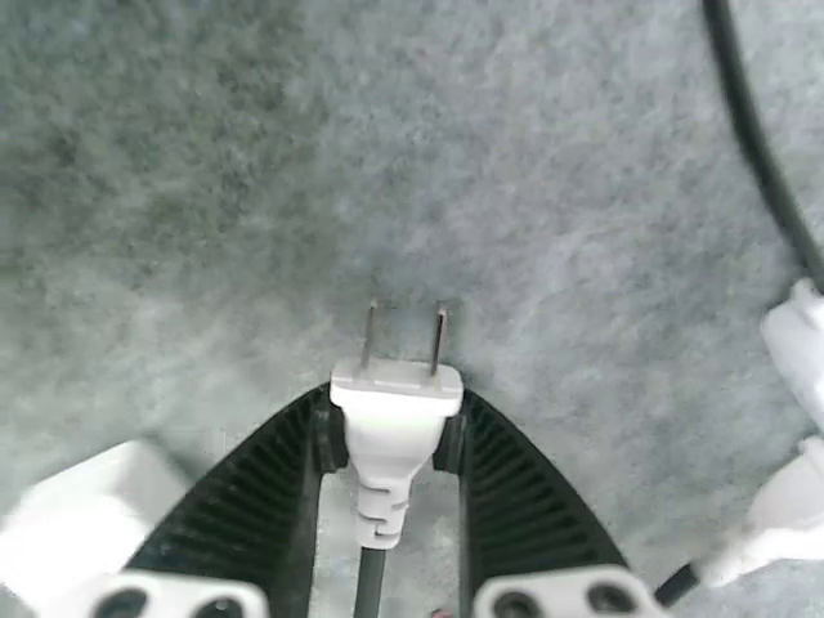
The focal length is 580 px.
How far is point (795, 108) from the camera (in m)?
0.107
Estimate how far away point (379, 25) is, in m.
0.098
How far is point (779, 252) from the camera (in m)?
0.118
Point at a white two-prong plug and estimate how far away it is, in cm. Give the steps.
Position in the image: (395, 404)
Edges: (345, 432), (458, 411)
Span in the image = sqrt((458 - 345)^2 + (432 - 411)^2) = 115 px
Real span ≈ 2.3 cm
Depth = focal length * real span / span in the image = 580 * 2.3 / 115 = 11.6 cm
